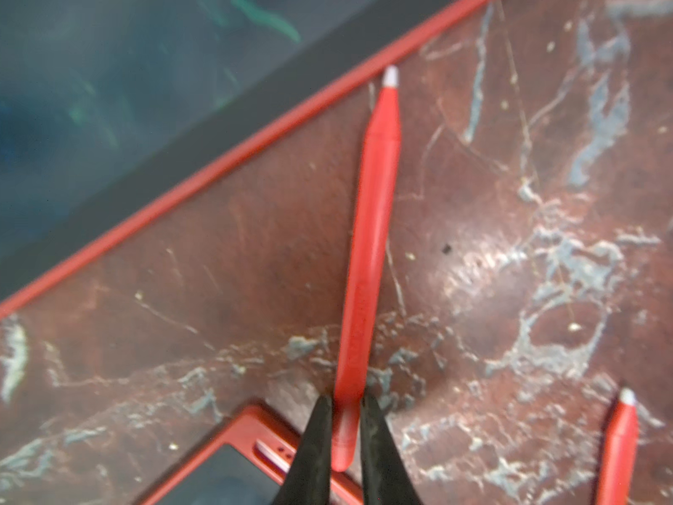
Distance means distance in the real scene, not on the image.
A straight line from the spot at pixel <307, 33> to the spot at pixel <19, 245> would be 99 mm long.
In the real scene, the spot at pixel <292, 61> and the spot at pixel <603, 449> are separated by 150 mm, point to point.
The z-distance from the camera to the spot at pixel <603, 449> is 96 mm.
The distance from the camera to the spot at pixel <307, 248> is 83 mm.
